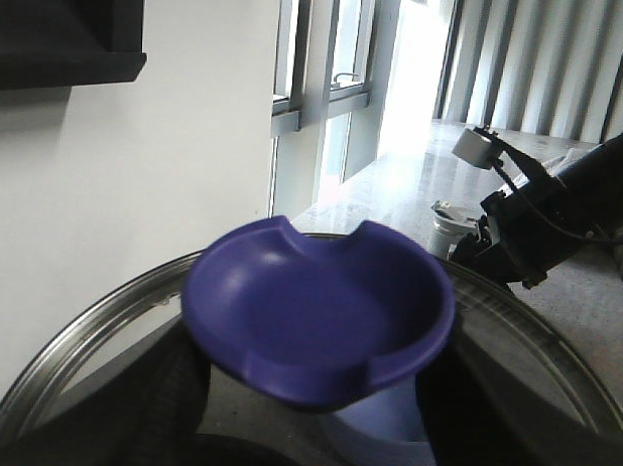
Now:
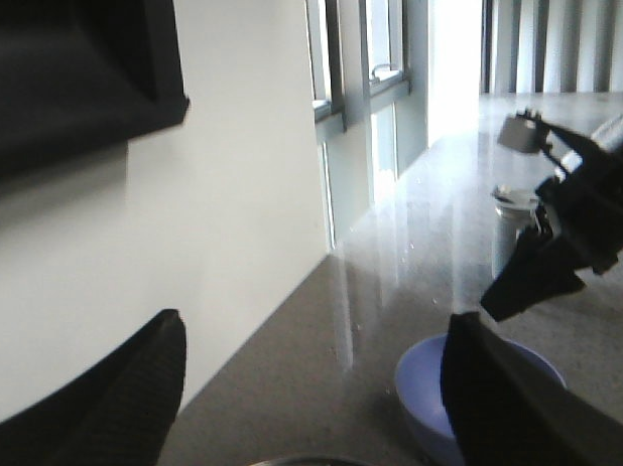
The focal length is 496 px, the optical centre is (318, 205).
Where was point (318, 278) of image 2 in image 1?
hidden
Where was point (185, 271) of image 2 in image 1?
[113, 234]
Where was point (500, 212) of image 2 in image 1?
[437, 225]
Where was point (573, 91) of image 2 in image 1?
[517, 130]
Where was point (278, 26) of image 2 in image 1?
[249, 6]
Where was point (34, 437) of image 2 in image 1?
on the gripper
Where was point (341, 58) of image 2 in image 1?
[306, 57]
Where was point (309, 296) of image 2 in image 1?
hidden
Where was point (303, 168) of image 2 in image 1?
[253, 154]
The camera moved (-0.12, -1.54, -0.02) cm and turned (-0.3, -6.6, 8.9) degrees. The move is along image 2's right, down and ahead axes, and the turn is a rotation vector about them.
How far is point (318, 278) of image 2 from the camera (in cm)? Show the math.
Same point in image 1: hidden, so can't triangulate
Depth by eye ≈ 78.3 cm
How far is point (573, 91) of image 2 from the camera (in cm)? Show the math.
Same point in image 1: (517, 130)
Lens distortion: small
Corrected for the turn = (517, 130) rotated by (0.3, 6.6, -8.9) degrees = (571, 87)
Parallax in y = 87 - 91 = -4 px, too small to triangulate
Depth by eye ≈ 225.5 cm
